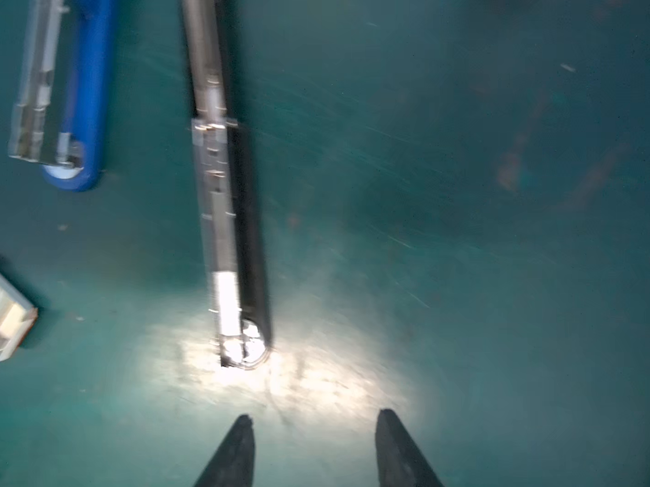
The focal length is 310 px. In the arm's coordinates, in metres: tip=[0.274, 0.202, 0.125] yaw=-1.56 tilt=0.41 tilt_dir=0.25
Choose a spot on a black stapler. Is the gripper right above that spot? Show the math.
Black stapler: pixel (223, 214)
Going straight down, the gripper lands at: (324, 318)
Offset right in the image ≈ -0.059 m
Offset up in the image ≈ 0.065 m
Image right, in the arm's axes = (cos(yaw), sin(yaw)) = (cos(-1.56), sin(-1.56)) = (0.011, -1.000)
Image up, in the arm's axes = (-sin(yaw), cos(yaw)) = (1.000, 0.011)
Move = offset right * image right + offset up * image up = -0.059 * (0.011, -1.000) + 0.065 * (1.000, 0.011) = (0.064, 0.060) m
Goal = tip + move = (0.274, 0.202) + (0.064, 0.060) = (0.338, 0.262) m
Distance to move = sqrt(0.064^2 + 0.060^2) = 0.088 m
Lined up (within 0.02 m)? 0.088 >= 0.02, so no
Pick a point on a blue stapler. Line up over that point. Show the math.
Blue stapler: pixel (76, 95)
Going straight down, the gripper lands at: (324, 318)
Offset right in the image ≈ -0.162 m
Offset up in the image ≈ 0.139 m
Image right, in the arm's axes = (cos(yaw), sin(yaw)) = (cos(-1.56), sin(-1.56)) = (0.011, -1.000)
Image up, in the arm's axes = (-sin(yaw), cos(yaw)) = (1.000, 0.011)
Move = offset right * image right + offset up * image up = -0.162 * (0.011, -1.000) + 0.139 * (1.000, 0.011) = (0.137, 0.164) m
Goal = tip + move = (0.274, 0.202) + (0.137, 0.164) = (0.411, 0.366) m
Distance to move = sqrt(0.137^2 + 0.164^2) = 0.214 m
Lined up already (within 0.02 m)? 0.214 >= 0.02, so no
